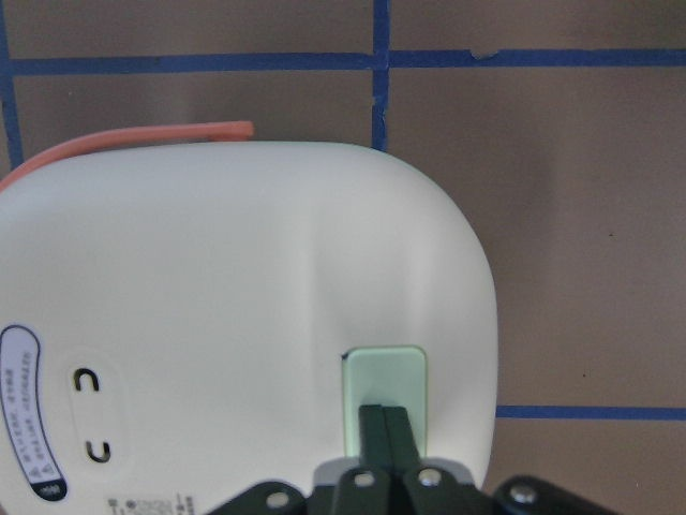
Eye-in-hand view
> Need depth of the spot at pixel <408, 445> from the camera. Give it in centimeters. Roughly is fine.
~13 centimeters
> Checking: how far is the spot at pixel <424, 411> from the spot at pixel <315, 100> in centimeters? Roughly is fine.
~22 centimeters
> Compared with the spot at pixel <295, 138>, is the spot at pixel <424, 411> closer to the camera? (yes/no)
yes
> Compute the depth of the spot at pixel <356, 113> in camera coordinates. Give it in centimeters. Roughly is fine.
~31 centimeters
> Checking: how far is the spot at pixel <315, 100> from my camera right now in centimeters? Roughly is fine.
~31 centimeters
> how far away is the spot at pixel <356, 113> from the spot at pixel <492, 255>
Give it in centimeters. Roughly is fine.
~13 centimeters
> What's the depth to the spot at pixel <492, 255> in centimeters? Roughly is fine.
~33 centimeters
